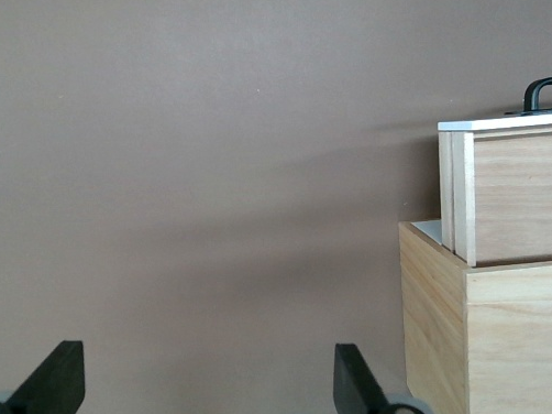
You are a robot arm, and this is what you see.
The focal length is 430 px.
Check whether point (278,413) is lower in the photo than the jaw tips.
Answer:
Yes.
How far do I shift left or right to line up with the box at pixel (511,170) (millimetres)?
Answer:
Roughly 299 mm to the right.
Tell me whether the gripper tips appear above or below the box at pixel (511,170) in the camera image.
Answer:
The gripper tips appear below the box at pixel (511,170) in the camera image.
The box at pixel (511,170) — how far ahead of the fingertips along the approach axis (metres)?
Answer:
0.288 m ahead.
